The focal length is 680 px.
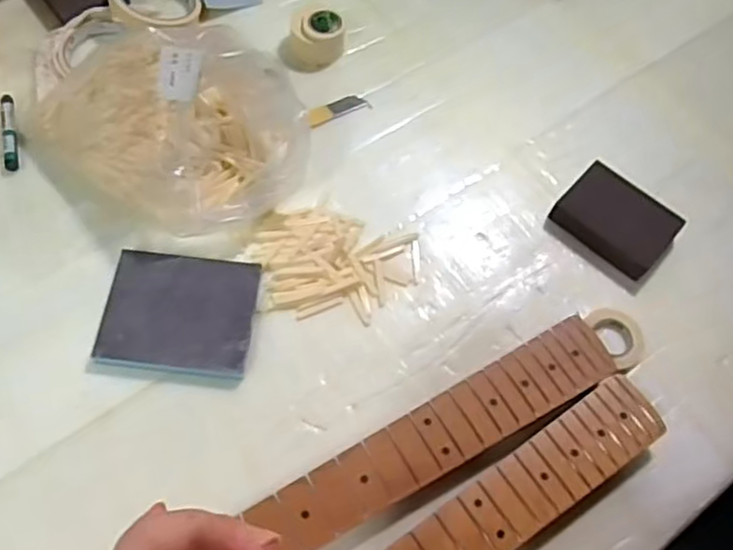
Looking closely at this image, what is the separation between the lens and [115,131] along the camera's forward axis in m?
0.582

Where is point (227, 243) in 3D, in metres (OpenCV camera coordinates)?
(-0.123, -0.028, 0.594)

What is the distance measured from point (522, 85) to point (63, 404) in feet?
1.721

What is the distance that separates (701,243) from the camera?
0.614 metres

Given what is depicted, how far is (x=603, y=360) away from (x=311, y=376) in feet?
0.767

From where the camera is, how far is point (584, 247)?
24.33 inches

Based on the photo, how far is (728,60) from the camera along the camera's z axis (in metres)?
0.792

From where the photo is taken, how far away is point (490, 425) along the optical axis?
51.7 centimetres

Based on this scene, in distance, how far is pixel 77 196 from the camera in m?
0.594

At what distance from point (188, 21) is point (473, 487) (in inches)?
21.22

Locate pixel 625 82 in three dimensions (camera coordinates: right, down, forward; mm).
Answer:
(260, -194, 687)

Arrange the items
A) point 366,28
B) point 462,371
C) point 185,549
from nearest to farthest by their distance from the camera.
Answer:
point 185,549
point 462,371
point 366,28

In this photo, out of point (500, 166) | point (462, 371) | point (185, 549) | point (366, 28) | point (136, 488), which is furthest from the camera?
point (366, 28)

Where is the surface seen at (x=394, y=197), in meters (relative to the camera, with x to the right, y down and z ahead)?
(0.026, -0.072, 0.631)

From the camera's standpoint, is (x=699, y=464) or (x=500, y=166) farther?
(x=500, y=166)

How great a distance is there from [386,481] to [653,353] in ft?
0.838

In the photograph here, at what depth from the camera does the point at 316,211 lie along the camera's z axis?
0.606m

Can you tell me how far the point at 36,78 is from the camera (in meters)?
0.646

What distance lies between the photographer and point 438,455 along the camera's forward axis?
0.501 meters

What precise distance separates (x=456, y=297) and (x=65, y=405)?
1.068ft

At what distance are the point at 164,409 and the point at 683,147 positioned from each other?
52.7cm

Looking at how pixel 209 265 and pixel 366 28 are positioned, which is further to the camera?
pixel 366 28

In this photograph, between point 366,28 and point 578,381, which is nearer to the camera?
point 578,381
